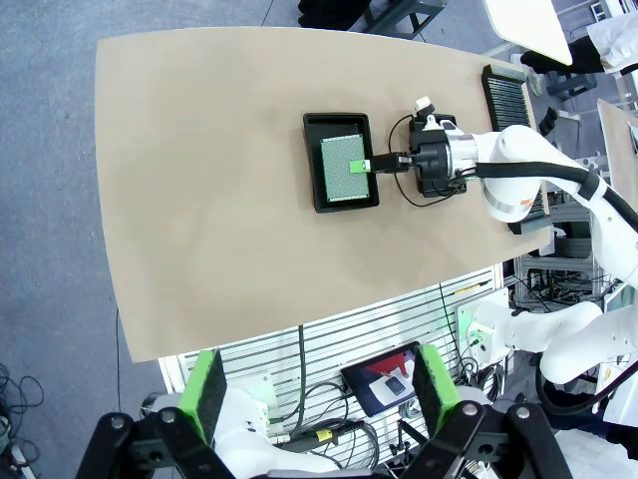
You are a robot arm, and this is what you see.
Tell me the distance between the camera and pixel [186, 230]. Measure in mm. 585
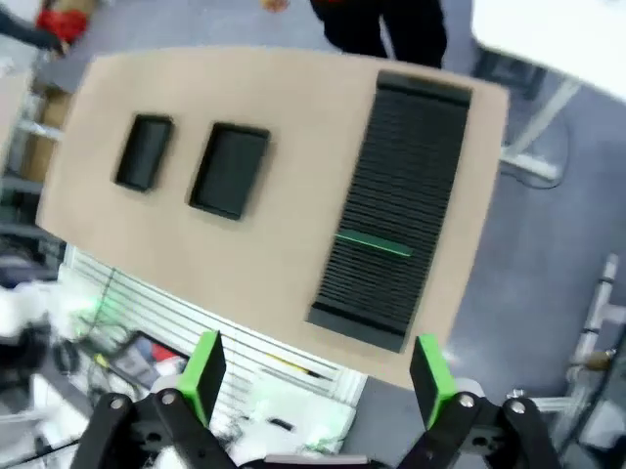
Tell me the distance between the camera and pixel [242, 421]. Measure in mm. 784
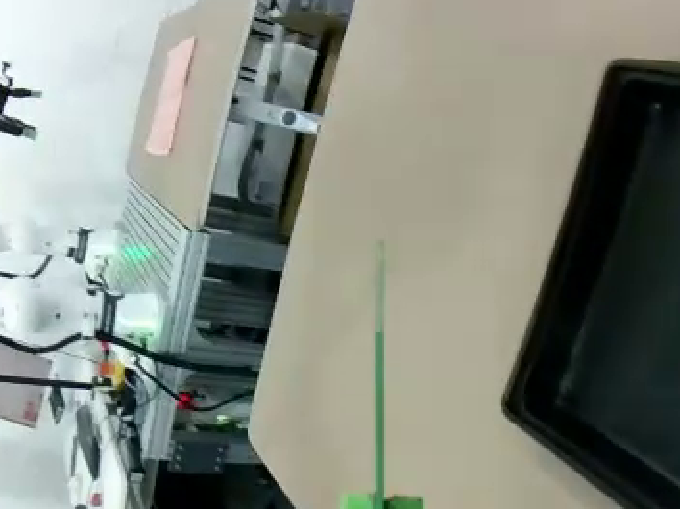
Tell me the distance between the camera and pixel [154, 29]. Measure in mm. 2921
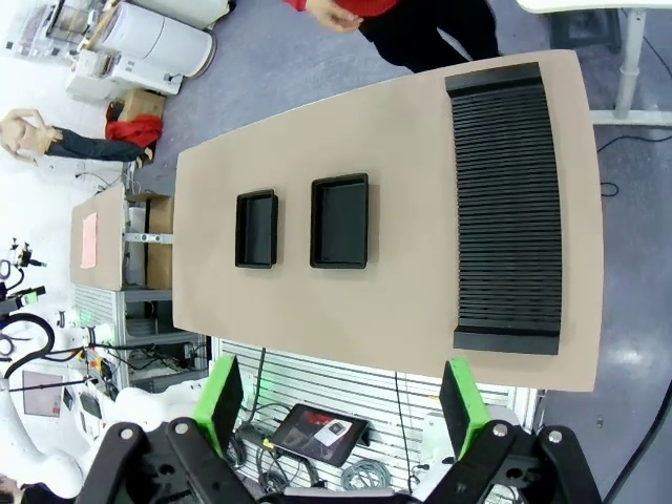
Tell me the distance between the camera and pixel [595, 24]. Measure in mm. 1075
